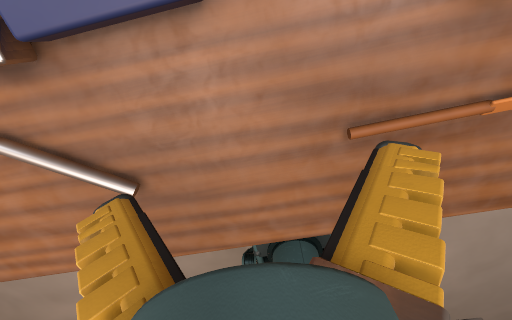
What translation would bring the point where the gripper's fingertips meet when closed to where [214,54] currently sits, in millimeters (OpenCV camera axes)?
(-55, -158, 195)

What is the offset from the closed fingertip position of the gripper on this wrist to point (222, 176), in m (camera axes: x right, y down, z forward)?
(-0.058, 0.012, 0.287)

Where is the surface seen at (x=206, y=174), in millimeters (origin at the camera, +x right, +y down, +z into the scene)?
(-86, 25, 402)

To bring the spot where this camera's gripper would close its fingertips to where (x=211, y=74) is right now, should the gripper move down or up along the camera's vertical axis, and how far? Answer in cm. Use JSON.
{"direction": "up", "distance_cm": 13.6}

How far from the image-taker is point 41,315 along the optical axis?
1.933 meters

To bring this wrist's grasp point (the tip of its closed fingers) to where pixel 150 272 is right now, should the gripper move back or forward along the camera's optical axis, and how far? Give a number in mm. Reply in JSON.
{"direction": "back", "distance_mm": 49}

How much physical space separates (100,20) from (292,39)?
0.223 m

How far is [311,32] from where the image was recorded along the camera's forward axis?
300 millimetres

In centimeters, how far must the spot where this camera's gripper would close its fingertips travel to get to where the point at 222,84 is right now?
25.2

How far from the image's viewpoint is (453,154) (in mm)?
382

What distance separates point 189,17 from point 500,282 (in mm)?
2570

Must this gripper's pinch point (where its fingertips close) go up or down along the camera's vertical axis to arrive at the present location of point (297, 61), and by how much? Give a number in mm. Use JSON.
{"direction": "up", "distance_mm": 150}

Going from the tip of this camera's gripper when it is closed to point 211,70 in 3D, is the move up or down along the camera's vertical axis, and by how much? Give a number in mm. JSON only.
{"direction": "up", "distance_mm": 140}

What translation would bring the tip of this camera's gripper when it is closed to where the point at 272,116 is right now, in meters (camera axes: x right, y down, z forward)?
(0.025, -0.083, 0.236)

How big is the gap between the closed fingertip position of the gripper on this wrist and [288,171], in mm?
287

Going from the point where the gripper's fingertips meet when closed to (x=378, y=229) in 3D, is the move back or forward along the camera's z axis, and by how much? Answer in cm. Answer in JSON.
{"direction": "back", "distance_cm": 5.3}

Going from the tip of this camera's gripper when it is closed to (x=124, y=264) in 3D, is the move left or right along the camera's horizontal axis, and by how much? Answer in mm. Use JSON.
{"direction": "left", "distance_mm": 41}

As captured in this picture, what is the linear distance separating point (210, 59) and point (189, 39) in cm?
3.5

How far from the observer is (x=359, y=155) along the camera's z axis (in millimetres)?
383

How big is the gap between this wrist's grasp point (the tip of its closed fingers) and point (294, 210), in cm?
33.9
